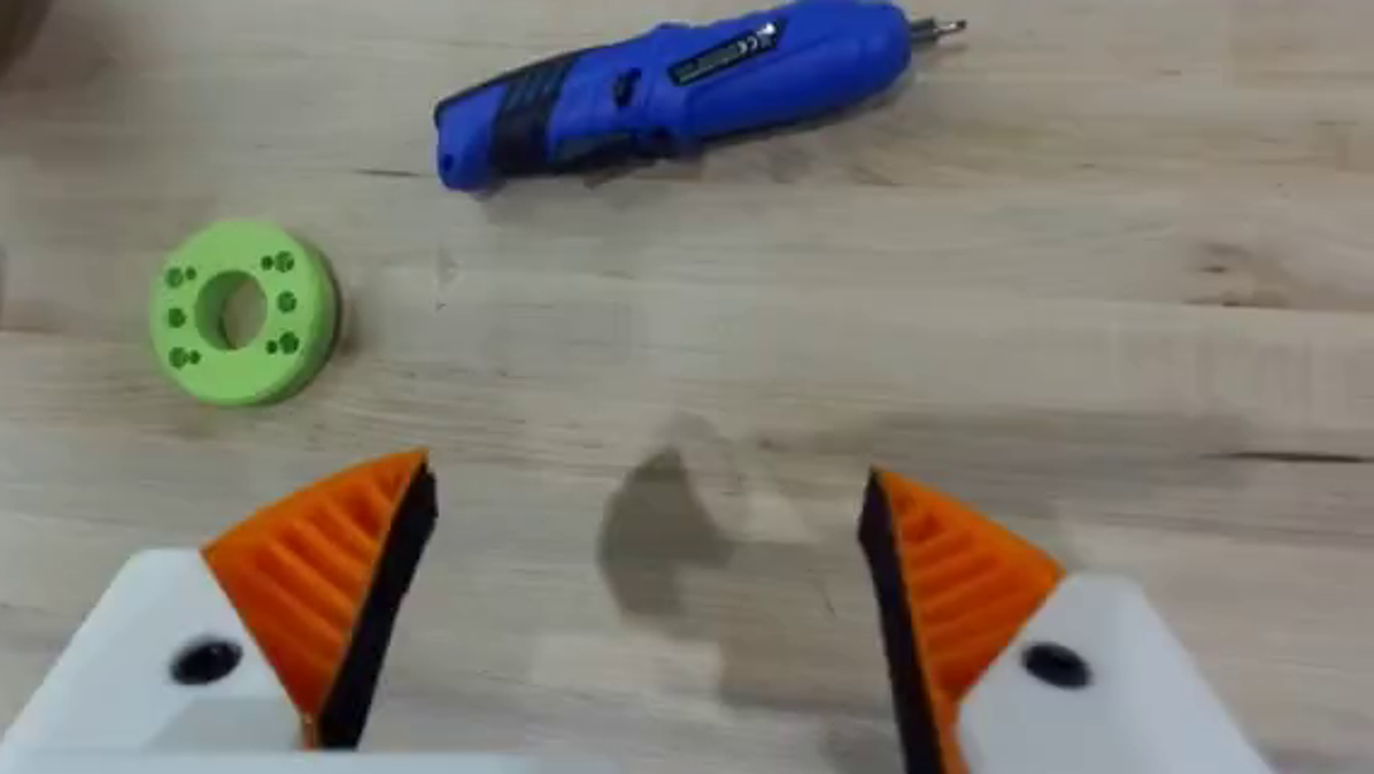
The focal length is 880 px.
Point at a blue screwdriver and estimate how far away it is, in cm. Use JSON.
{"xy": [637, 100], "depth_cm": 36.5}
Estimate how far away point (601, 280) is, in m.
0.404
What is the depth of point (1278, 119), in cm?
35.8
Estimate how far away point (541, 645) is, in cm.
39.5
